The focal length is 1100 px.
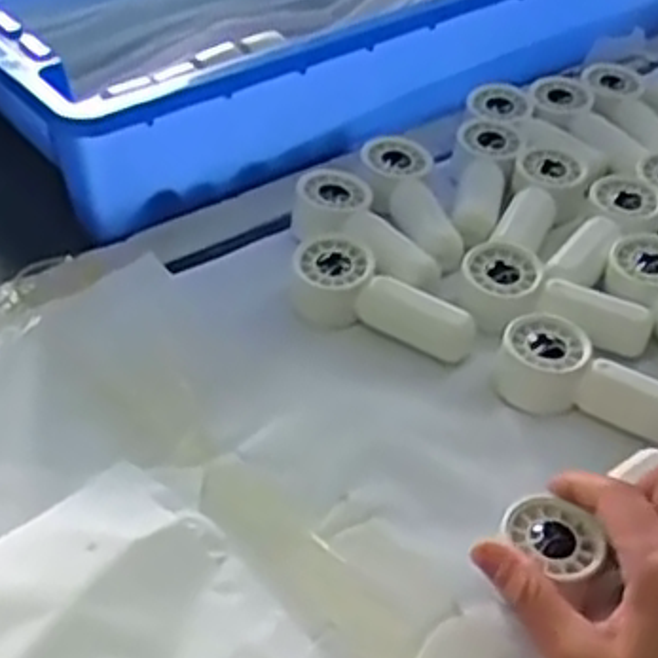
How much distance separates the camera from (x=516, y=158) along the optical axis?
72.2 centimetres

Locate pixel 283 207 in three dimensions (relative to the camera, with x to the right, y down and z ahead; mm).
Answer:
(-28, -77, 695)

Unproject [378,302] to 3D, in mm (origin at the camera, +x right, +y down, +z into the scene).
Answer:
(28, -15, 616)

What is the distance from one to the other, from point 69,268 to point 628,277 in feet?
1.101

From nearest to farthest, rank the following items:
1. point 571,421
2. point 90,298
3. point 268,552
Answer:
point 268,552, point 571,421, point 90,298

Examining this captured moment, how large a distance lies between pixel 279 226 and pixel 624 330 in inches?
9.00

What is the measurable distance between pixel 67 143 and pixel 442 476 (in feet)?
0.975

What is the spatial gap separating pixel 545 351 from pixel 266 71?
0.842 feet

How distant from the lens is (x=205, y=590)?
48.7cm

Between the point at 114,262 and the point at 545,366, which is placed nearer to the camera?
the point at 545,366

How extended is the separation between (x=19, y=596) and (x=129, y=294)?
21.5 centimetres

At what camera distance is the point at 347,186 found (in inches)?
27.27

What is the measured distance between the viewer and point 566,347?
0.580m

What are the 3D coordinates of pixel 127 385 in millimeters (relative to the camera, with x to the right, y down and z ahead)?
(-107, 30, 591)

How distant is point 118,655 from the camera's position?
18.22 inches

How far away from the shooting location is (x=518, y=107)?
76.3 centimetres

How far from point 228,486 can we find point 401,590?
0.098 m

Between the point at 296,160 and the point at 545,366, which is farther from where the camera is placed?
the point at 296,160

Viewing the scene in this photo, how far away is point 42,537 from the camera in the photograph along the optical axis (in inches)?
19.78

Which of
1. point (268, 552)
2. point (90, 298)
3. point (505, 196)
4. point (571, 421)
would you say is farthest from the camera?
point (505, 196)

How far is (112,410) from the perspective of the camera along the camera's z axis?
22.63 inches

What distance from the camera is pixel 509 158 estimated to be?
724mm

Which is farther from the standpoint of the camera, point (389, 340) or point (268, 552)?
point (389, 340)
